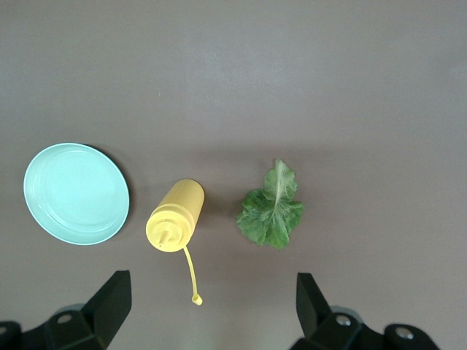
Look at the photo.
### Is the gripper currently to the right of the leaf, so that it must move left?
No

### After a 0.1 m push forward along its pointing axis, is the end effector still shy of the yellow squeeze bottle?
Yes

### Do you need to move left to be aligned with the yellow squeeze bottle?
Yes

